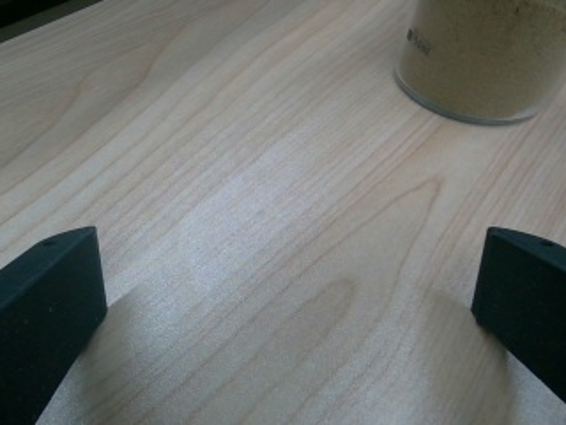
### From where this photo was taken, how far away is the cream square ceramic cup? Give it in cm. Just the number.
Cream square ceramic cup not visible

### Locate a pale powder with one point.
(490,54)

